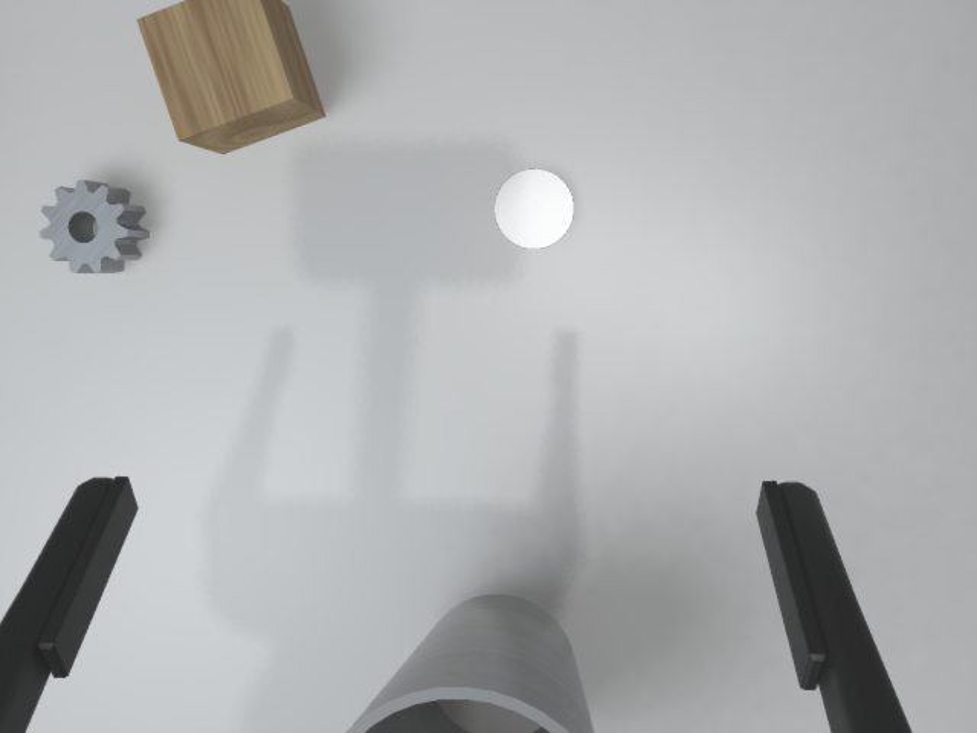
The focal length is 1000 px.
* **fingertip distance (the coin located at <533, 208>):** 8.3 inches
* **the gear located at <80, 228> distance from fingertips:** 9.9 inches
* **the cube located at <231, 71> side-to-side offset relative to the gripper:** 2.9 inches left
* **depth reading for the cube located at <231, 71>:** 11.6 inches
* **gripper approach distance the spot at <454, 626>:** 4.0 inches
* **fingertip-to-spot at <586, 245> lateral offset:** 1.3 inches right
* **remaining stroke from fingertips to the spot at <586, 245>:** 7.6 inches
